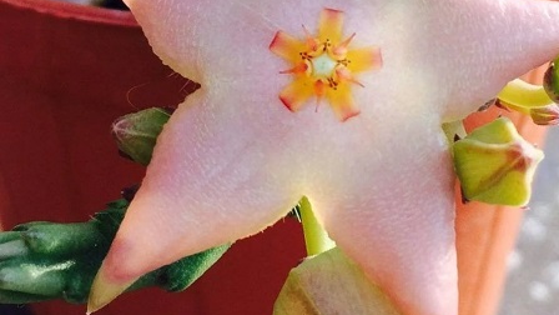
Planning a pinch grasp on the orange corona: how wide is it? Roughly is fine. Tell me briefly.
That'd be about 1 centimetre.
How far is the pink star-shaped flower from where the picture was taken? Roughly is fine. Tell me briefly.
About 14 centimetres.
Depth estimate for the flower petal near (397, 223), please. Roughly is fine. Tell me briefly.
Looks like 14 centimetres.
